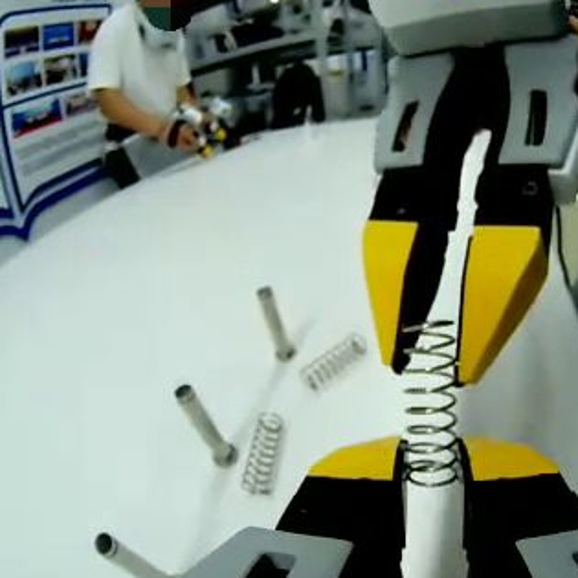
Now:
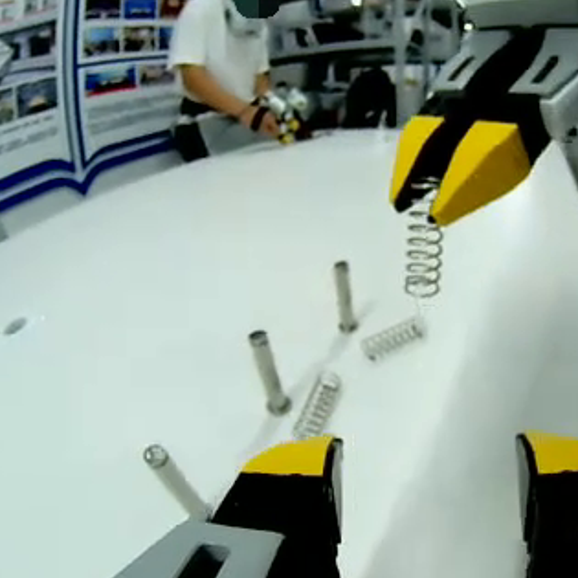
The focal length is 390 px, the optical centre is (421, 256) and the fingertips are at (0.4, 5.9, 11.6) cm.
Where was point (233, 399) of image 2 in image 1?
[179, 456]
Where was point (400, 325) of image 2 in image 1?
[338, 346]
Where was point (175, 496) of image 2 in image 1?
[133, 575]
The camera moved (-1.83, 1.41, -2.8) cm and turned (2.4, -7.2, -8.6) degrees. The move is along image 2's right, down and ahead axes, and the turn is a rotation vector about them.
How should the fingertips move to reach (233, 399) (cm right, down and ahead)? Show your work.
Match in image 1: (179, 456)
Lens distortion: too large to triangulate
Depth ~ 23.0 cm
Right of the camera ~ -12.7 cm
Down from the camera ~ 9.7 cm
Offset = (right, down, depth) - fingertips = (-12.7, 9.7, 23.0) - (0.4, 5.9, 11.6) = (-13.1, 3.8, 11.4) cm
If I closed now, would that point be between the fingertips? no
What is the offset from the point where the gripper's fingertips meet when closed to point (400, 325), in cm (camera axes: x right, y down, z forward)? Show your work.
Match in image 1: (338, 346)
Lens distortion: small
With the camera's turn undone = (338, 346) rotated by (-2.4, 7.2, 8.6) degrees = (374, 352)
Parallax in y = 352 - 325 = 27 px
Pixels from centre = 352 - 256 = 96 px
Depth = (focal length * move down - pixels from centre * move ahead) / parallax = (390 * 1.41 - 96 * (-2.8)) / 27 = (549.9 - (-268.8)) / 27 = 818.7 / 27 = 30.3 cm
Right of the camera = (x - centre x) * depth / focal length = (400 - 421) * 30.3 / 390 = -1.6 cm
Down from the camera = (y - centre y) * depth / focal length = (325 - 256) * 30.3 / 390 = 5.4 cm
Offset = (right, down, depth) - fingertips = (-1.6, 5.4, 30.3) - (0.4, 5.9, 11.6) = (-2.0, -0.5, 18.7) cm
If I closed now, would that point be between the fingertips? no
